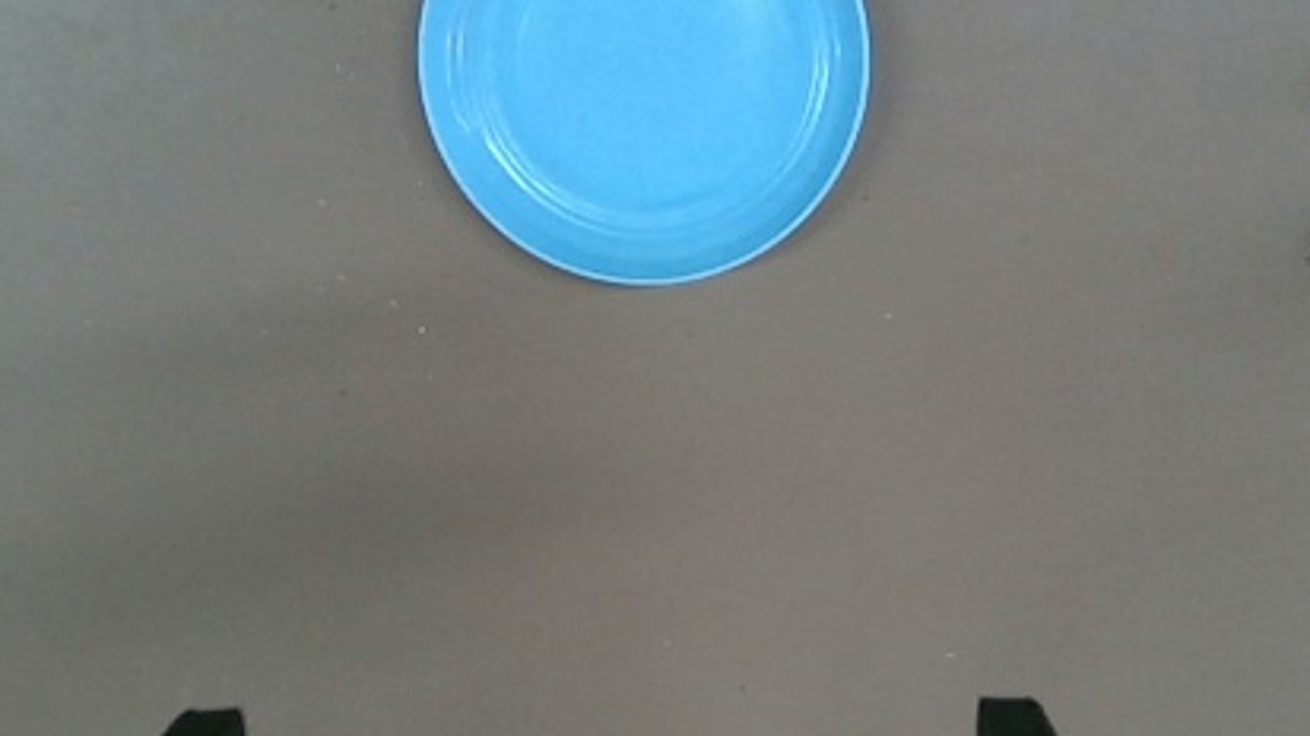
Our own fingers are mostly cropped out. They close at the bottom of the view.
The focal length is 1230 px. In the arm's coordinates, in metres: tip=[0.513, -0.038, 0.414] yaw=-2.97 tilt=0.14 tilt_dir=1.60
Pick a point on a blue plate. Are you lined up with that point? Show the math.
Blue plate: at (642, 23)
Going straight down, the gripper lands at: (693, 204)
Offset right in the image: about -0.022 m
Offset up in the image: about 0.081 m
Image right, in the arm's axes = (cos(yaw), sin(yaw)) = (cos(-2.97), sin(-2.97)) = (-0.985, -0.171)
Image up, in the arm's axes = (-sin(yaw), cos(yaw)) = (0.171, -0.985)
Move = offset right * image right + offset up * image up = -0.022 * (-0.985, -0.171) + 0.081 * (0.171, -0.985) = (0.036, -0.076) m
New position = tip + move = (0.513, -0.038) + (0.036, -0.076) = (0.549, -0.114) m
Length of the move = sqrt(0.036^2 + (-0.076)^2) = 0.084 m
Lined up (within 0.02 m)? 0.084 >= 0.02, so no
